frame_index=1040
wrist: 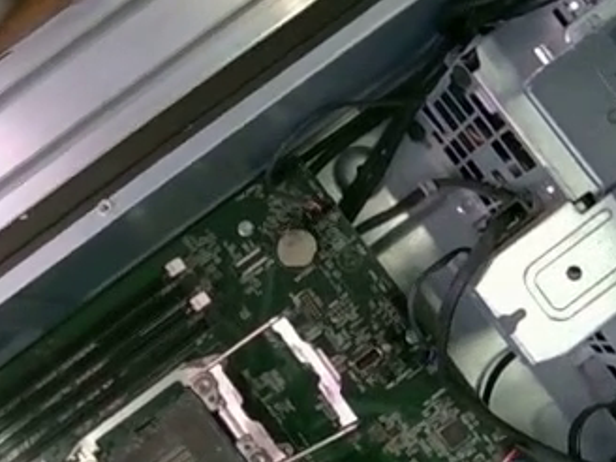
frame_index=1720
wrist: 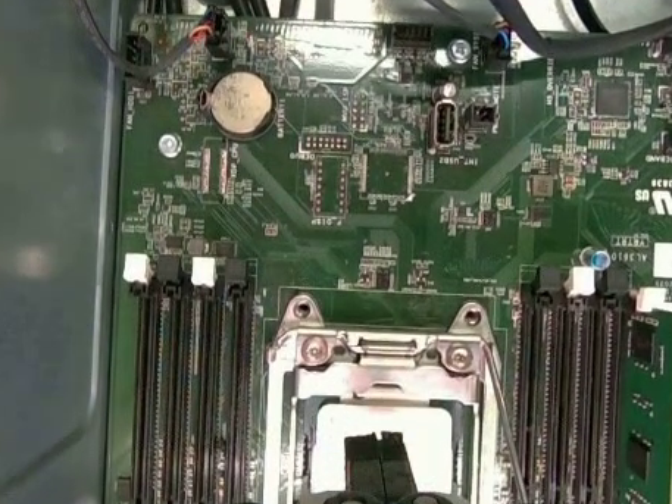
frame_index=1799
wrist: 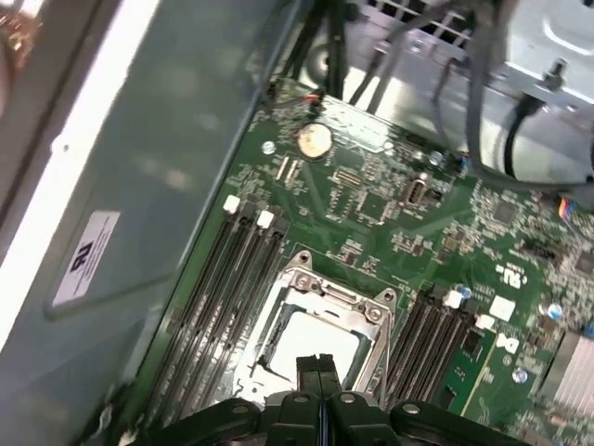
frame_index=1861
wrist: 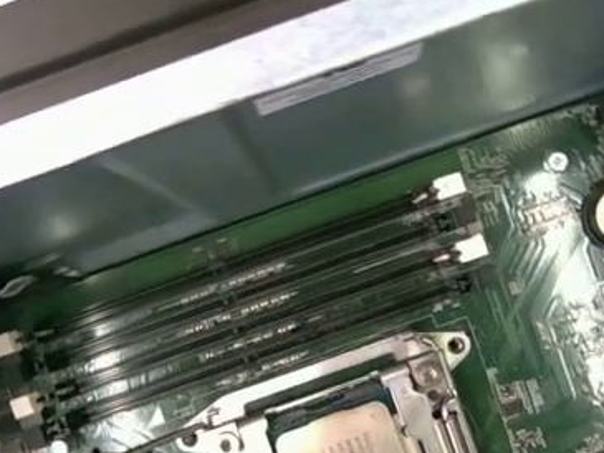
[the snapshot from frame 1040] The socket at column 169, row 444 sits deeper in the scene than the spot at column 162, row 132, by 12.8 centimeters.
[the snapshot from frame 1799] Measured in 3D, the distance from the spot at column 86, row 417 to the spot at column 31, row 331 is 11.5 centimeters.
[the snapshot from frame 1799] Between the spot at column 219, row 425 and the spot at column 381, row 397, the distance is 14.9 centimeters.
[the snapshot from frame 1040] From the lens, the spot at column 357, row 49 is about 25.8 centimeters away.
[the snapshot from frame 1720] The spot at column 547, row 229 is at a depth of 19.2 centimeters.
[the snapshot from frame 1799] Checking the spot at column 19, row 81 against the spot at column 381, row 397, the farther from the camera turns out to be the spot at column 381, row 397.
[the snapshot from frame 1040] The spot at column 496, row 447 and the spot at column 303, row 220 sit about 15.1 centimeters from each other.
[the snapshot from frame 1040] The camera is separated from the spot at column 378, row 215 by 40.0 centimeters.
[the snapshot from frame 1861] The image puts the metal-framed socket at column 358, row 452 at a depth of 20.5 centimeters.
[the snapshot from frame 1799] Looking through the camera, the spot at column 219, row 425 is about 9.7 centimeters away.
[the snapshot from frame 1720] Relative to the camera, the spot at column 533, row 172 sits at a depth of 19.1 centimeters.
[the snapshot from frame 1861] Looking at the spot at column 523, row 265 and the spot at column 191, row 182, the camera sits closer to the spot at column 191, row 182.
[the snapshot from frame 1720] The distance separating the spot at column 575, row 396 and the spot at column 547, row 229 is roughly 5.4 centimeters.
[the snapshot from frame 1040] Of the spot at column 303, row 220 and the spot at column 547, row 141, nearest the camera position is the spot at column 547, row 141.
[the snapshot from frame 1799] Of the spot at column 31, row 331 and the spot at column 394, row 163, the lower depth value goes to the spot at column 31, row 331.
